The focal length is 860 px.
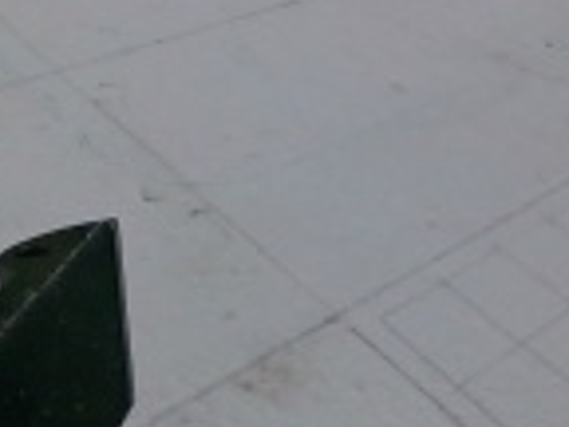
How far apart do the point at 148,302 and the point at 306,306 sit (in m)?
0.034

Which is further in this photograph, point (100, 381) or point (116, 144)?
point (116, 144)

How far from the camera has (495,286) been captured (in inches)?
7.64

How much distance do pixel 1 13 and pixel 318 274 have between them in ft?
0.510

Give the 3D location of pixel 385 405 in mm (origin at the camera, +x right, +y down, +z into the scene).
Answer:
(20, 37, 166)

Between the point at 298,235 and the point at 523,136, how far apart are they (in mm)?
81

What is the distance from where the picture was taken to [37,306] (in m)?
0.084

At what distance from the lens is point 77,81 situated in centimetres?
25.6

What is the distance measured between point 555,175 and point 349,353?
8.9cm

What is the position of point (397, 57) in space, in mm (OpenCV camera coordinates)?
(37, -51, 278)

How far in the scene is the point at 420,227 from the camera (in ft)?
0.687

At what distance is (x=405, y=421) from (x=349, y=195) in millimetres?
71

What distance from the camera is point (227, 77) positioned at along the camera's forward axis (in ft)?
0.859

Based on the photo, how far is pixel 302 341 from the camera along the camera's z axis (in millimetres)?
179

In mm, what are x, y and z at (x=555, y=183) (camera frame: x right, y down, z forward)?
(74, -8, 227)

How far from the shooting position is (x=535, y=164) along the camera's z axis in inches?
9.17

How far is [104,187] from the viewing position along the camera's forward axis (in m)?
0.218

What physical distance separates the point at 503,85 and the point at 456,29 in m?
0.038

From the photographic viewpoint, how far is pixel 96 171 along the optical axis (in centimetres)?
22.2
